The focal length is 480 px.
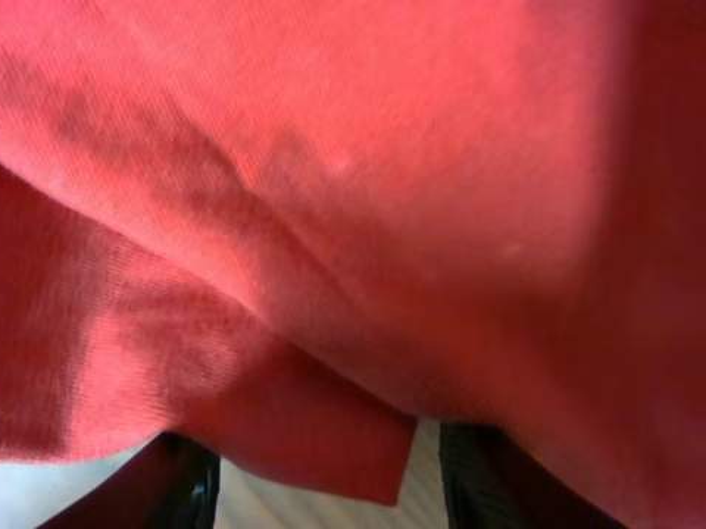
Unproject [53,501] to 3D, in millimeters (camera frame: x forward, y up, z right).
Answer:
(131, -68, -86)

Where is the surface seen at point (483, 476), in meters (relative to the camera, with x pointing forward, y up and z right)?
(0.072, -0.031, 0.019)

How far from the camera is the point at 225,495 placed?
4.97 inches

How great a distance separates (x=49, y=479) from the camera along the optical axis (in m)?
0.13

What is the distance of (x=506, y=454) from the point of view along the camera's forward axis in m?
0.07

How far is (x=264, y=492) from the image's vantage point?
0.411 feet

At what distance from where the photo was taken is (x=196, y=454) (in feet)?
0.25

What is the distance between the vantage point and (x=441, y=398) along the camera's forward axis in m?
0.10

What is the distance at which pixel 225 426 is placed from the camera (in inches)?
3.67

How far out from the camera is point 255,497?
0.13 m

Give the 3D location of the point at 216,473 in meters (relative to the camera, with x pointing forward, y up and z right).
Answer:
(0.093, -0.041, -0.027)

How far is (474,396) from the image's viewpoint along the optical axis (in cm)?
9.6
